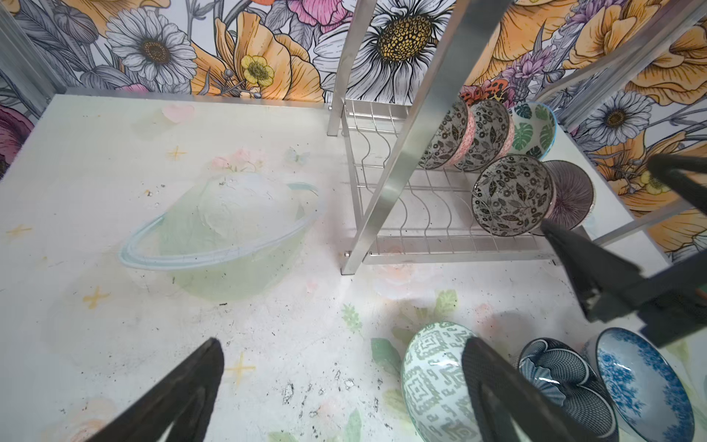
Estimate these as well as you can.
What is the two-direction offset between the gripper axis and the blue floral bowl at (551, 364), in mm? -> right: 264, down: 213
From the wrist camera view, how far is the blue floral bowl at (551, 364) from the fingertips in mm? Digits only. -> 366
